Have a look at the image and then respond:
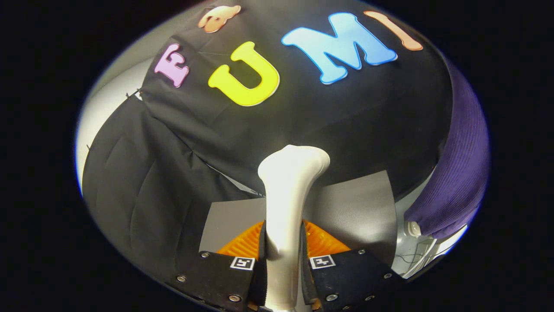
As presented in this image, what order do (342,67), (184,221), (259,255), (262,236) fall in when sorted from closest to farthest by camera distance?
(259,255) < (262,236) < (342,67) < (184,221)

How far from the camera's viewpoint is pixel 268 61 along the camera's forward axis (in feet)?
1.255

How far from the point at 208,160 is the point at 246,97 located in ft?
1.684

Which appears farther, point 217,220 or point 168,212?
point 168,212

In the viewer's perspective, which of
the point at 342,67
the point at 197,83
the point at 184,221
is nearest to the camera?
the point at 342,67

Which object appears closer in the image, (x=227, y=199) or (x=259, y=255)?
(x=259, y=255)

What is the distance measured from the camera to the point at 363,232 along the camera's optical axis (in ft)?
0.459

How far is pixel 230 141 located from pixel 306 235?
69.5 centimetres

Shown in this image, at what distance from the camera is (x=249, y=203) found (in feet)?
1.108

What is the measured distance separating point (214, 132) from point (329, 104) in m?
0.586

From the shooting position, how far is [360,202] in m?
0.171

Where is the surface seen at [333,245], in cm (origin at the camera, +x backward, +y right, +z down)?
(-8.3, 3.9, 7.2)

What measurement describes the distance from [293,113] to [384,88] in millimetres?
386

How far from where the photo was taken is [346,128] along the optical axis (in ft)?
1.642

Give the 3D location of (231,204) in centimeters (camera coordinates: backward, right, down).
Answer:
(-38.7, -14.7, 14.6)

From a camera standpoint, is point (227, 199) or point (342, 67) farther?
point (227, 199)

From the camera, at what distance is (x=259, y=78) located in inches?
17.52

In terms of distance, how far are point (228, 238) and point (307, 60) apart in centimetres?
66.1

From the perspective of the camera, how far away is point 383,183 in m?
0.163

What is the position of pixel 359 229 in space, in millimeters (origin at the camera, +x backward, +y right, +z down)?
(-147, 103, 103)

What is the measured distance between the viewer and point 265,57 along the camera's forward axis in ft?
1.210

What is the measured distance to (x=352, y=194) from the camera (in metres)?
0.185

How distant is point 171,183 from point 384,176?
0.972 meters
